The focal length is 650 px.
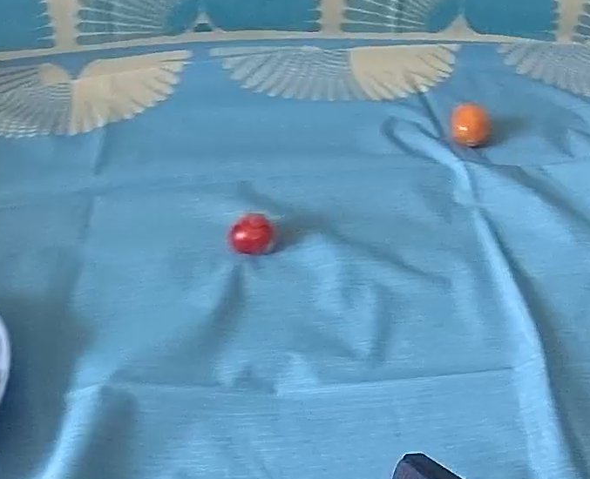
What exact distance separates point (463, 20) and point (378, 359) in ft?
1.65

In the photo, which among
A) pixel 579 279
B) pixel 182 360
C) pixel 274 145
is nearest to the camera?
pixel 182 360

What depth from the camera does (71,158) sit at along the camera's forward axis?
0.59 meters

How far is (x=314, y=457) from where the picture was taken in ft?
1.16

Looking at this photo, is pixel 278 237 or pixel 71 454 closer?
pixel 71 454

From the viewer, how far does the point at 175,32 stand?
71.8 cm

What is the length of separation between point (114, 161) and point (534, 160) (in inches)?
15.12

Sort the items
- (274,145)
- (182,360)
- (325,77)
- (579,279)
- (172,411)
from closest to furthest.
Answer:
(172,411) < (182,360) < (579,279) < (274,145) < (325,77)

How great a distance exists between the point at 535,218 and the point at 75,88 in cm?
49.6

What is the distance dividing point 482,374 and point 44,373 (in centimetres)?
28.4

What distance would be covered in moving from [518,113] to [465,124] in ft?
0.30

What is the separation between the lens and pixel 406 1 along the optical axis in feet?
2.38

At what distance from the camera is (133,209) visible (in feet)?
1.75

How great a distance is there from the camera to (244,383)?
0.39 meters

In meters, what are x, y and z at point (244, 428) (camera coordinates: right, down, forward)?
(-0.028, 0.110, 0.368)

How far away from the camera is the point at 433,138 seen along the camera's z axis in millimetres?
590

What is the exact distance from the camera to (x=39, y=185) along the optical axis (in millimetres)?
563

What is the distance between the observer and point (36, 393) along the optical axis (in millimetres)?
387

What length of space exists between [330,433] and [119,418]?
0.408 ft

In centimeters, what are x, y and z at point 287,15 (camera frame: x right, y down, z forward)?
(-0.3, -25.8, 72.4)

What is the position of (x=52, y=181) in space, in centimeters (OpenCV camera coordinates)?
(-22.0, -5.6, 56.8)

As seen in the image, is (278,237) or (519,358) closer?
(519,358)

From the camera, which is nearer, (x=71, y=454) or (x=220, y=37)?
(x=71, y=454)
